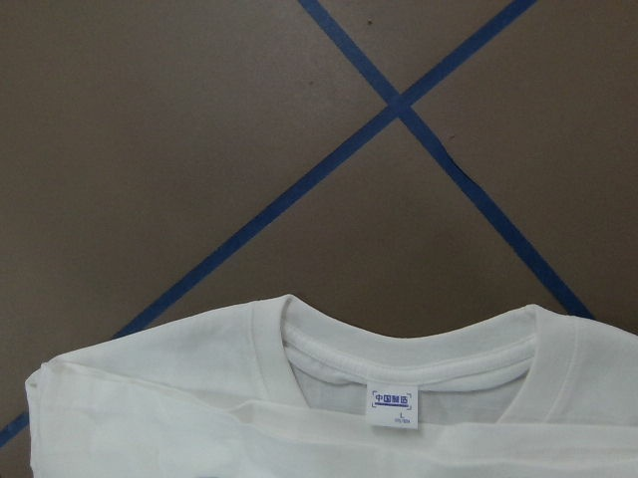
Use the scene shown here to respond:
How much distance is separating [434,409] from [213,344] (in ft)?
0.468

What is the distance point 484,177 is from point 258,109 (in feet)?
0.514

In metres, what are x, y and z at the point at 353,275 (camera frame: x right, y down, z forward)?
(0.021, 0.024, 0.294)

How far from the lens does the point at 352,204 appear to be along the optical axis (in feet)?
0.978

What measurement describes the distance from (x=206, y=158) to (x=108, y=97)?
3.74 inches

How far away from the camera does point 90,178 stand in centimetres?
33.9

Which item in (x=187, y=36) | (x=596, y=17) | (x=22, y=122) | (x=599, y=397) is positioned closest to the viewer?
(x=599, y=397)

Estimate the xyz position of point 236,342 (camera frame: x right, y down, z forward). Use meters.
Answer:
(-0.053, 0.067, 0.295)

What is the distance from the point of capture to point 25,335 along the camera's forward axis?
340 millimetres

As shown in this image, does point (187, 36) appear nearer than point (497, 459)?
No

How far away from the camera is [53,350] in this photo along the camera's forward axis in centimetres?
33.4

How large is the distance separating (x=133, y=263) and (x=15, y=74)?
18.8 cm

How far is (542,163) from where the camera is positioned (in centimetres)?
27.7

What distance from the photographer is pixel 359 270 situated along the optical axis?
29.3 cm

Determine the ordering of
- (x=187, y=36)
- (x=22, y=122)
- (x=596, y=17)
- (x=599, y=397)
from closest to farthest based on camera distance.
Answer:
(x=599, y=397), (x=596, y=17), (x=187, y=36), (x=22, y=122)

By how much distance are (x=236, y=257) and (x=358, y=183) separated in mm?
95

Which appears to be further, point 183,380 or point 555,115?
point 183,380

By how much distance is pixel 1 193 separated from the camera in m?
0.356

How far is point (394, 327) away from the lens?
286 mm

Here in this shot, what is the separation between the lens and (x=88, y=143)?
34.2 cm

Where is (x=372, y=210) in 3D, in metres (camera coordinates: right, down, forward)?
(0.033, -0.017, 0.295)

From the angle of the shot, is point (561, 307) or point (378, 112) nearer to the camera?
point (561, 307)

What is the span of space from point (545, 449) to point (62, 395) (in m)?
0.309
